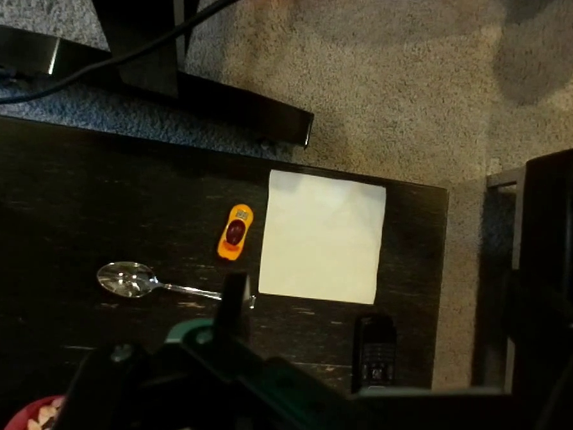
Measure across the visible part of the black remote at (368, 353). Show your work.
Actual span: about 5.7 cm
Edges: (354, 353), (396, 354)
Span in the image = sqrt((396 - 354)^2 + (354 - 353)^2) = 42 px
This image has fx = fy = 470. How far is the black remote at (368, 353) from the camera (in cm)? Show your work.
Depth = focal length * actual span / span in the image = 470 * 5.7 / 42 = 63.8 cm
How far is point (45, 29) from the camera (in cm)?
96.5
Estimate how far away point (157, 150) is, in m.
0.612
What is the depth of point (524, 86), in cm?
120.8
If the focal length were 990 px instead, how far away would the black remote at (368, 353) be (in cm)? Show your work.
Depth = focal length * actual span / span in the image = 990 * 5.7 / 42 = 134.4 cm
